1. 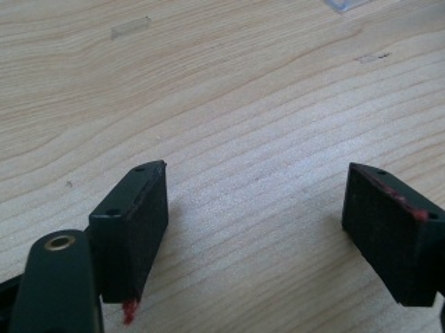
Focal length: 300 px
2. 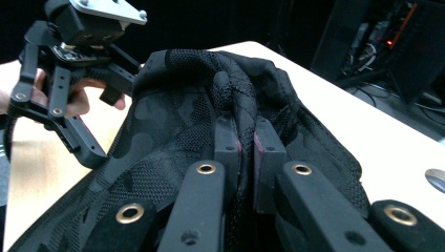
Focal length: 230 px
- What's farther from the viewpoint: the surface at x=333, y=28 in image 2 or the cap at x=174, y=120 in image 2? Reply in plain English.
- The surface at x=333, y=28 in image 2 is further away.
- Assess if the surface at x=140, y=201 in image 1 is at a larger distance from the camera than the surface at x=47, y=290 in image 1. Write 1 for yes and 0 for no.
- 1
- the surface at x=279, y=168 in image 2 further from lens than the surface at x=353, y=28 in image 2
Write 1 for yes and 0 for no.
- 0
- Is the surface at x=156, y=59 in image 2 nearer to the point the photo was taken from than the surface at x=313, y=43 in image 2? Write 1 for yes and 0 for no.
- 1
